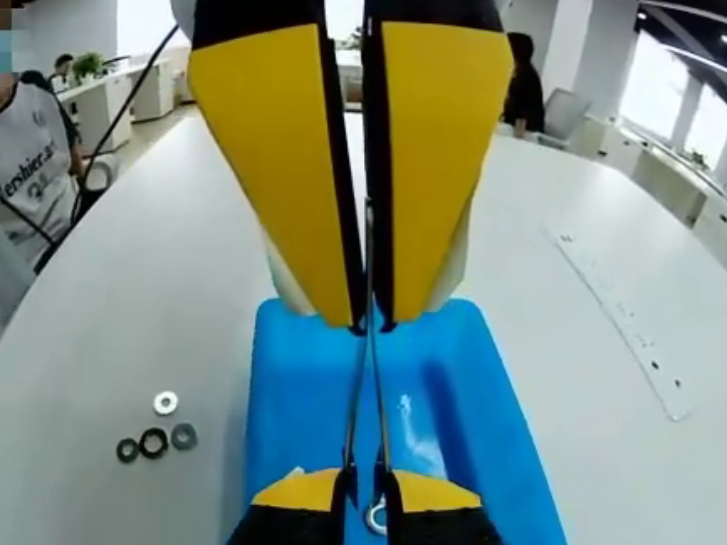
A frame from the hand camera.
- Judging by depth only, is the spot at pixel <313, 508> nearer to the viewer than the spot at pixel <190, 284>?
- Yes.
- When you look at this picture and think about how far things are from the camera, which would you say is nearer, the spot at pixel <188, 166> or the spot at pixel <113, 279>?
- The spot at pixel <113, 279>.
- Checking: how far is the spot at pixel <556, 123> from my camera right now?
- 79.2 inches.
